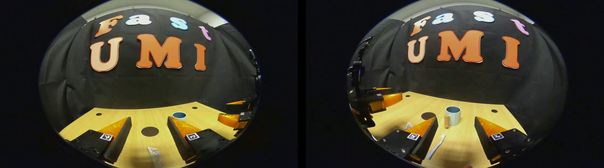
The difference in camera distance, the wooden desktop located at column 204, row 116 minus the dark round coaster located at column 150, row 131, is 53 mm.
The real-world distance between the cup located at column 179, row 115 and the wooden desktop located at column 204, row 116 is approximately 230 mm.
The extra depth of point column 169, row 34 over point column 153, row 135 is 170 mm.
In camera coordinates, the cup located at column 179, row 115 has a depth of 330 mm.
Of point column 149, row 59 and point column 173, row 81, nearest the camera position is point column 149, row 59.
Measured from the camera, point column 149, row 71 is 524 mm away.
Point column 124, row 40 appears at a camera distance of 414 mm.
